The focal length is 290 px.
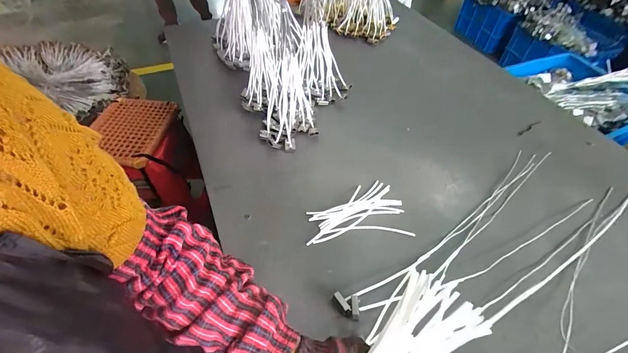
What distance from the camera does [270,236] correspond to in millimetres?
583

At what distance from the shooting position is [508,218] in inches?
24.60

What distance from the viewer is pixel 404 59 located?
1151 millimetres

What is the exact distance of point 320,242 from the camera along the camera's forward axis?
1.893ft

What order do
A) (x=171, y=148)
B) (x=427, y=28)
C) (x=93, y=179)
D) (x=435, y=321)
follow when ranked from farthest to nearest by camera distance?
(x=427, y=28)
(x=171, y=148)
(x=435, y=321)
(x=93, y=179)

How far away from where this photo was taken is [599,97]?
1148 mm

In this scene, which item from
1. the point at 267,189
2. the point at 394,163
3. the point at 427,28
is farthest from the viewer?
the point at 427,28

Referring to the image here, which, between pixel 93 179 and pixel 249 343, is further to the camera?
pixel 249 343

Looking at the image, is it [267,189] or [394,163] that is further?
[394,163]

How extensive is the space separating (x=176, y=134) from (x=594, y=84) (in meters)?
1.675

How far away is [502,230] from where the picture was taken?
604 millimetres

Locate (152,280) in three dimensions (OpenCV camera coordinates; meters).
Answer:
(-0.162, 0.104, 0.295)

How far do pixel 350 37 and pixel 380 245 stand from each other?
0.898 metres

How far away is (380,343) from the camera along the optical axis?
1.129 ft

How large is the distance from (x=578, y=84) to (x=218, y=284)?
160.6 cm

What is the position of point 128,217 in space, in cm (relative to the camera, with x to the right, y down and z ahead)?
(-16.7, 3.7, 26.4)

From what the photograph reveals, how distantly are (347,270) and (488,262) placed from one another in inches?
10.44

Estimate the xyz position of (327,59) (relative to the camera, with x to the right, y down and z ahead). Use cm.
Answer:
(4.0, -33.5, 83.8)

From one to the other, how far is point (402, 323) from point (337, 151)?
0.470 m

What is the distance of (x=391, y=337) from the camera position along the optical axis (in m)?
0.347

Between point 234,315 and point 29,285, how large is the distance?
190 mm

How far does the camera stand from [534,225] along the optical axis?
0.620m

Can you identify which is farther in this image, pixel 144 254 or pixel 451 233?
pixel 451 233
